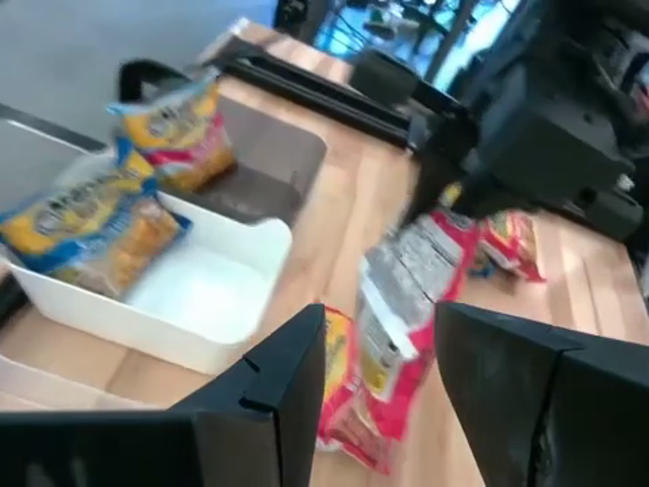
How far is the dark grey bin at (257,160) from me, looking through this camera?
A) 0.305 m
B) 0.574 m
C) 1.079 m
B)
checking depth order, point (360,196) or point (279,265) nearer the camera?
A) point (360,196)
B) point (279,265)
B)
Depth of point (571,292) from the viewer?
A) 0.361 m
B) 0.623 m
B)
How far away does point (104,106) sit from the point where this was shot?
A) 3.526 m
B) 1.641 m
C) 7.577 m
B)
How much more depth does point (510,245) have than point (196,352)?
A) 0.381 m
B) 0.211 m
B)
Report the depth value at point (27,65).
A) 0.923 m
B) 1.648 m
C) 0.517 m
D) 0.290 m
B)
